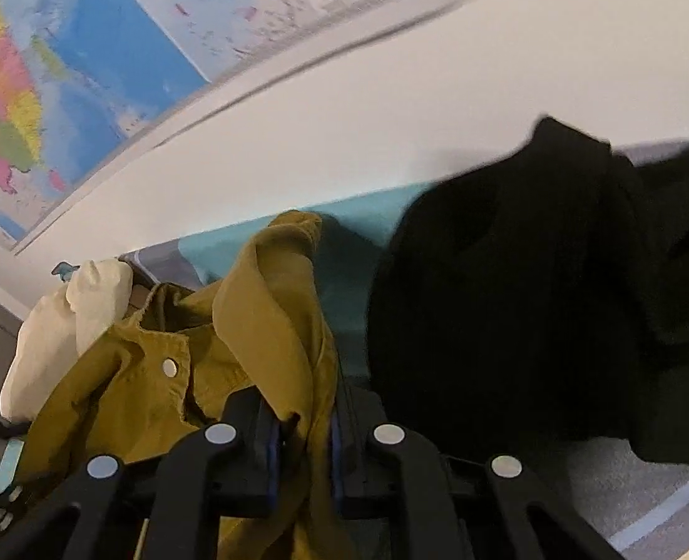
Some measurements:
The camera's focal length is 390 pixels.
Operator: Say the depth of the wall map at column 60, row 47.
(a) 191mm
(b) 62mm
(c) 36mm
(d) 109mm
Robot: (a) 191mm
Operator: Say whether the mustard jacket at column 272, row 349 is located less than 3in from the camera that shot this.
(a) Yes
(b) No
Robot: (b) No
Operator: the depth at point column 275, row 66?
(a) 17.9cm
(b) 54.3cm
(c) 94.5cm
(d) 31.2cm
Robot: (a) 17.9cm
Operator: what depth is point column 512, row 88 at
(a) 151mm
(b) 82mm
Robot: (a) 151mm
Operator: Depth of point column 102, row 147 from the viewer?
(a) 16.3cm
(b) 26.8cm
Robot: (b) 26.8cm
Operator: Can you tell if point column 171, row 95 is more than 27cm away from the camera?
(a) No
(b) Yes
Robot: (a) No
